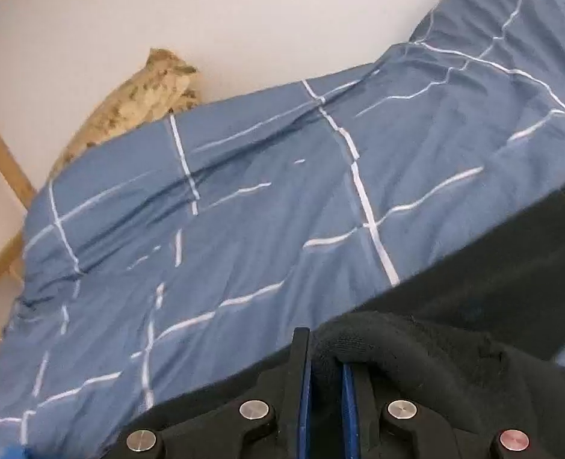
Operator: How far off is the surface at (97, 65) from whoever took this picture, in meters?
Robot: 1.036 m or so.
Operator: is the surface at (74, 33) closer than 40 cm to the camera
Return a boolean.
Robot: False
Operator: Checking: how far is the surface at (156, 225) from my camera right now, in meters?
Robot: Its depth is about 0.744 m.
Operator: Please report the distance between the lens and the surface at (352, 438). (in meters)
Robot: The camera is 0.069 m from the surface at (352, 438).
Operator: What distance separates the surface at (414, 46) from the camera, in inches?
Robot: That's 33.2 in.
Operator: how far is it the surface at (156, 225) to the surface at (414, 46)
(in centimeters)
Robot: Around 76.4 cm, point to point.
